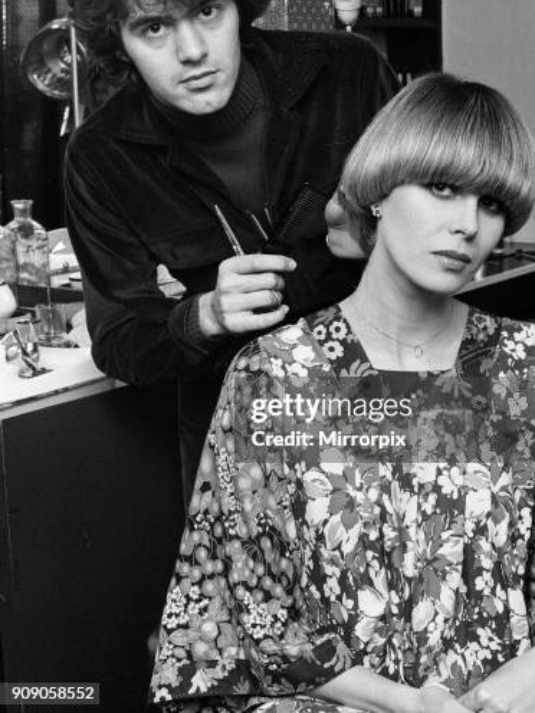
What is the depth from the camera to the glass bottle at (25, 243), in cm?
315.6
